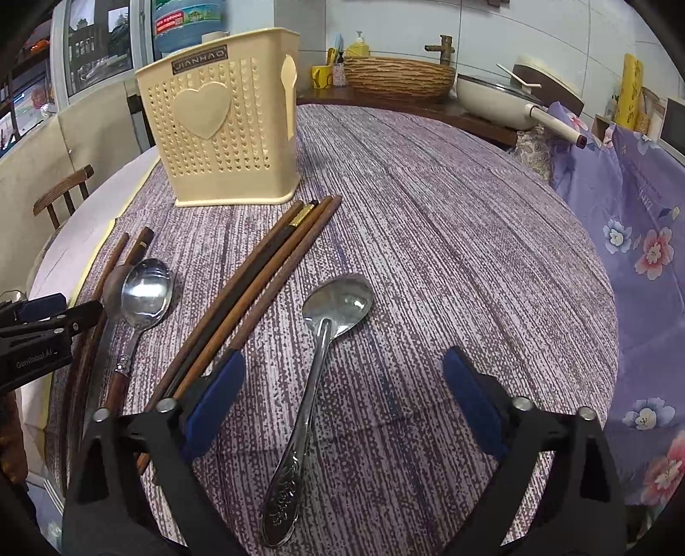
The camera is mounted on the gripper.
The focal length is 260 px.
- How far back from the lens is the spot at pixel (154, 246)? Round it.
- 19 cm, roughly.
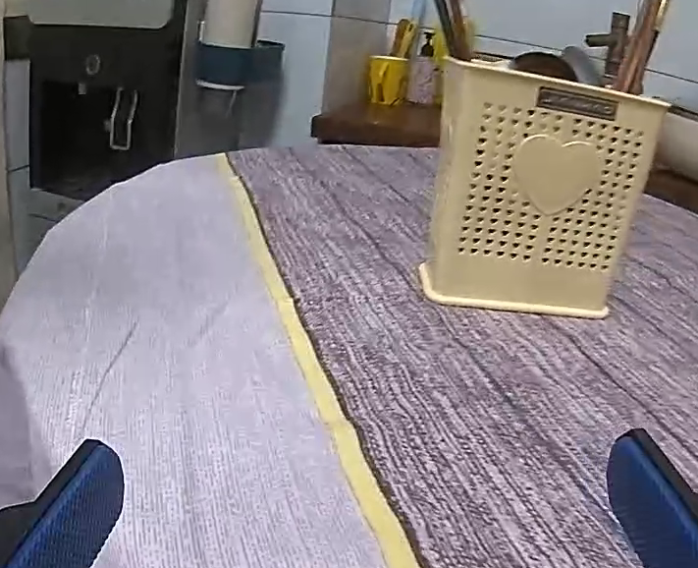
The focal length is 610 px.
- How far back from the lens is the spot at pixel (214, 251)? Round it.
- 43 cm, roughly.
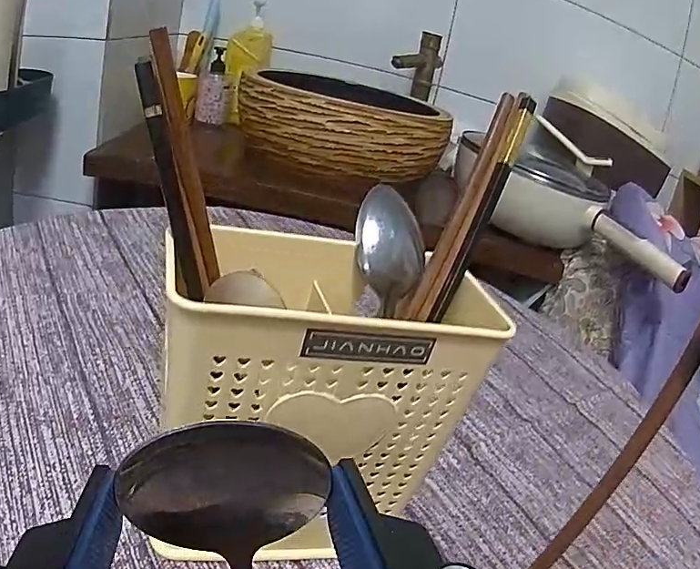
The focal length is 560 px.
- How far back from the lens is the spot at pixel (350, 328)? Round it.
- 20 cm, roughly.
